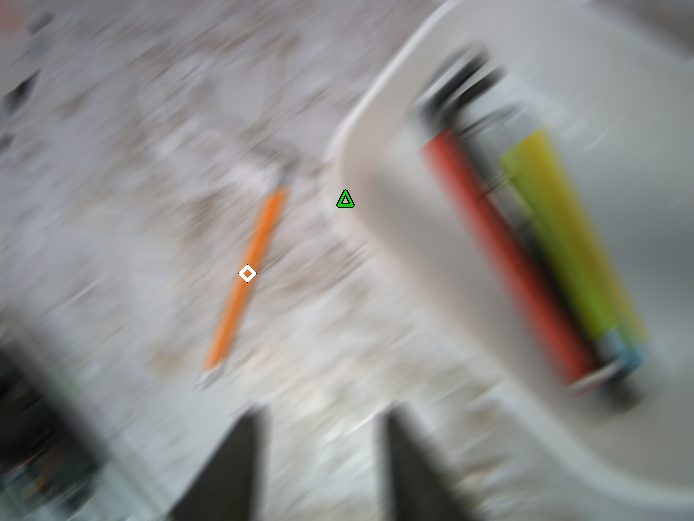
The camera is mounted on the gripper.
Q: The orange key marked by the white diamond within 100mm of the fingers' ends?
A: no
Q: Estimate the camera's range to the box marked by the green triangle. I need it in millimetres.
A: approximately 192mm
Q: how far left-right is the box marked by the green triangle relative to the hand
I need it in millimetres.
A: right 13mm
